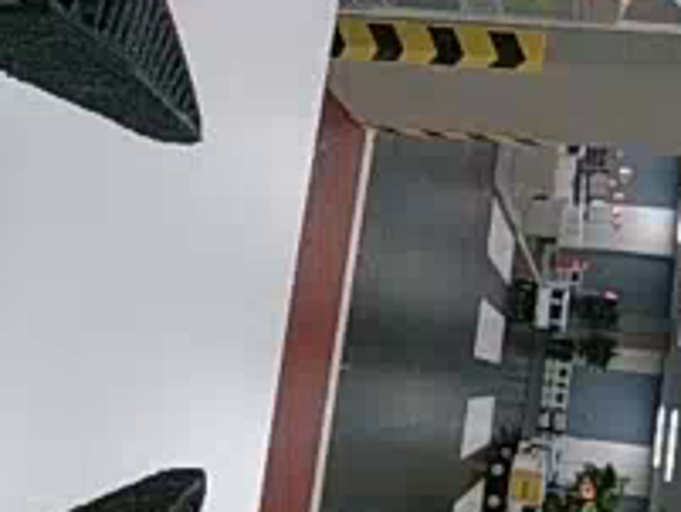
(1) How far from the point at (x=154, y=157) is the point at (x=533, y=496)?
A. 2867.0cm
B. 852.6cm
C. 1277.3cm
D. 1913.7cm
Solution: B. 852.6cm
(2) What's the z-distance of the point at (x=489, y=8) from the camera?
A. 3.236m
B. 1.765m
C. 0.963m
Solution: B. 1.765m
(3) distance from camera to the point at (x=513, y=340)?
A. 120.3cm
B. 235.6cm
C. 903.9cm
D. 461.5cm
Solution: C. 903.9cm
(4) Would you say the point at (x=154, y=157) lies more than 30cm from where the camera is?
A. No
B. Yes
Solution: B. Yes
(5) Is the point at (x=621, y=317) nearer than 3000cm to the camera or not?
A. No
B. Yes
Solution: B. Yes
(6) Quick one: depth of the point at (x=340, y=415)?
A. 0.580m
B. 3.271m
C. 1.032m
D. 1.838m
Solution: B. 3.271m
